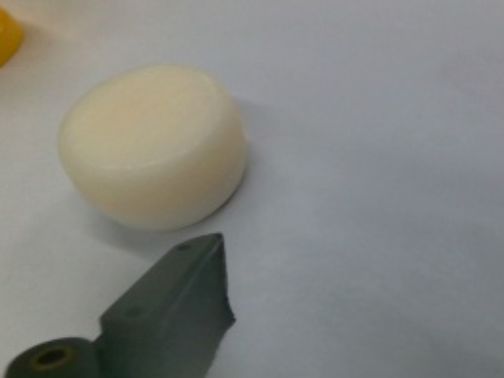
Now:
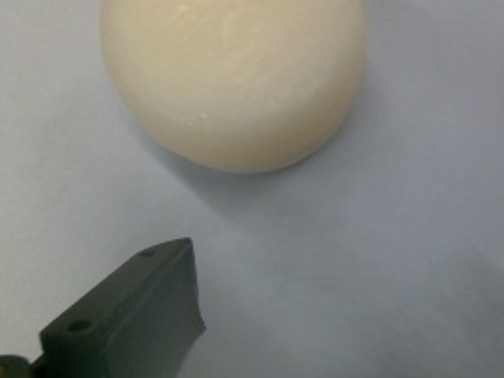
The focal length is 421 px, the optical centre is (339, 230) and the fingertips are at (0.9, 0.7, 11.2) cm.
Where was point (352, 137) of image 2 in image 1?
[251, 190]
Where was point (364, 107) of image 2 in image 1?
[254, 169]
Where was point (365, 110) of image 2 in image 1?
[256, 172]
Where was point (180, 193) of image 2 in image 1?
[129, 261]
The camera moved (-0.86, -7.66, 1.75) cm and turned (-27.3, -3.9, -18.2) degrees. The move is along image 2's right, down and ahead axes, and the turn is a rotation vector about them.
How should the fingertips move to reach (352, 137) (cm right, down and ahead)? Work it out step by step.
Match in image 1: (251, 190)
Lens distortion: small
Corrected for the turn = (251, 190) rotated by (27.3, 3.9, 18.2) degrees = (322, -63)
Disparity in y = -63 - 137 = -200 px
Pixels from centre = -63 - 230 = -293 px
Depth = (focal length * move down - pixels from centre * move ahead) / disparity = (421 * (-7.66) - (-293) * 1.75) / (-200) = (-3224.86 - (-512.75)) / (-200) = -2712.11 / (-200) = 13.6 cm
Right of the camera = (x - centre x) * depth / focal length = (352 - 339) * 13.6 / 421 = 0.4 cm
Down from the camera = (y - centre y) * depth / focal length = (137 - 230) * 13.6 / 421 = -3.0 cm
From the fingertips = (right, down, depth) - fingertips = (0.4, -3.0, 13.6) - (0.9, 0.7, 11.2) = (-0.5, -3.7, 2.4) cm
Between the fingers? no
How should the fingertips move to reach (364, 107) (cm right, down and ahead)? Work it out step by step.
Match in image 1: (254, 169)
Lens distortion: small
Corrected for the turn = (254, 169) rotated by (27.3, 3.9, 18.2) degrees = (333, -92)
Disparity in y = -92 - 107 = -199 px
Pixels from centre = -92 - 230 = -322 px
Depth = (focal length * move down - pixels from centre * move ahead) / disparity = (421 * (-7.66) - (-322) * 1.75) / (-199) = (-3224.86 - (-563.5)) / (-199) = -2661.36 / (-199) = 13.4 cm
Right of the camera = (x - centre x) * depth / focal length = (364 - 339) * 13.4 / 421 = 0.8 cm
Down from the camera = (y - centre y) * depth / focal length = (107 - 230) * 13.4 / 421 = -3.9 cm
From the fingertips = (right, down, depth) - fingertips = (0.8, -3.9, 13.4) - (0.9, 0.7, 11.2) = (-0.1, -4.6, 2.2) cm
Between the fingers? no
